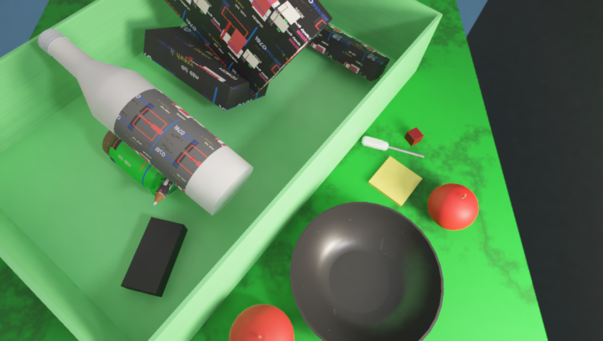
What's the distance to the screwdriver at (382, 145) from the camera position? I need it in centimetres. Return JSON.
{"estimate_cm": 55.1}
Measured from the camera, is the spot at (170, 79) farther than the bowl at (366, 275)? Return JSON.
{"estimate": true}
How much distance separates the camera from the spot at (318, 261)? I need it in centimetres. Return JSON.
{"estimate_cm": 46.6}
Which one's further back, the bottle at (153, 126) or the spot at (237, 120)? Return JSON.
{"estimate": "spot at (237, 120)"}
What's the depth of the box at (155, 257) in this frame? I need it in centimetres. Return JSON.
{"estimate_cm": 44.3}
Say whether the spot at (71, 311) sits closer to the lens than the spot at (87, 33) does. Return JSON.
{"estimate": true}
